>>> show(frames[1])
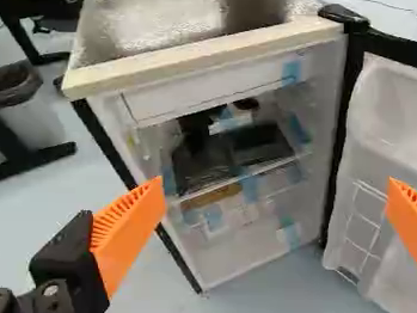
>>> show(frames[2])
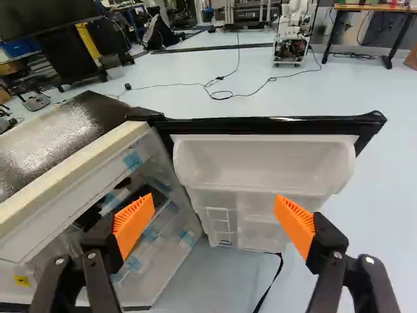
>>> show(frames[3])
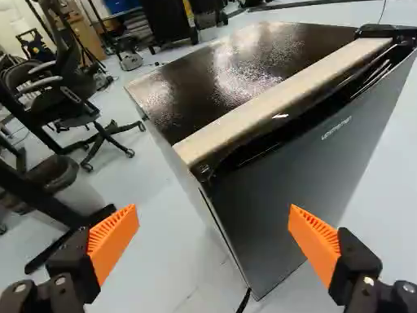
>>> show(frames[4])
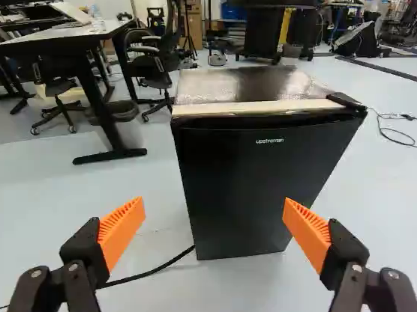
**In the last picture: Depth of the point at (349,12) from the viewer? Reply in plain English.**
The point at (349,12) sits about 494.1 cm away.

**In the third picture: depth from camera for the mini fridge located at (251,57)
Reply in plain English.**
Its depth is about 42.2 cm.

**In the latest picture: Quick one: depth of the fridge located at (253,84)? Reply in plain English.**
Approximately 56.1 cm.

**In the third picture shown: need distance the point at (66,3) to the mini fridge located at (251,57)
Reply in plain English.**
The distance is about 466.6 cm.

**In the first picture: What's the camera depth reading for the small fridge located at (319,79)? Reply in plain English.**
Its depth is about 56.8 cm.

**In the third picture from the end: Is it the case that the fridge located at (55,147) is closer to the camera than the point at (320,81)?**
yes

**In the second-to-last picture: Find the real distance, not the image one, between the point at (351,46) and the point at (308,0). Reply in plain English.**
About 499.7 cm apart.

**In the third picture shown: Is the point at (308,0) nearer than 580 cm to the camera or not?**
yes

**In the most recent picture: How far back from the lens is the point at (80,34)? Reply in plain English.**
Roughly 85.6 cm from the viewpoint.

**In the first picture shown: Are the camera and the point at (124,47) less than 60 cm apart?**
yes

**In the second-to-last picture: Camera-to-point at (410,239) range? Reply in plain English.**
73.6 cm, roughly.

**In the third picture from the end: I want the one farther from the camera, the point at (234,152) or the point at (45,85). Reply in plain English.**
Farther: the point at (45,85)

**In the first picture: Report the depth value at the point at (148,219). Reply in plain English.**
Its depth is about 17.9 cm.

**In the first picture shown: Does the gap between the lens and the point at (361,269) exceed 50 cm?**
yes

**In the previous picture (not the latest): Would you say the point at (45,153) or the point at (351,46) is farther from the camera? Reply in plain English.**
The point at (45,153) is farther.

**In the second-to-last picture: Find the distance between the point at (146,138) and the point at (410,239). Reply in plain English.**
Looks like 181.1 cm.

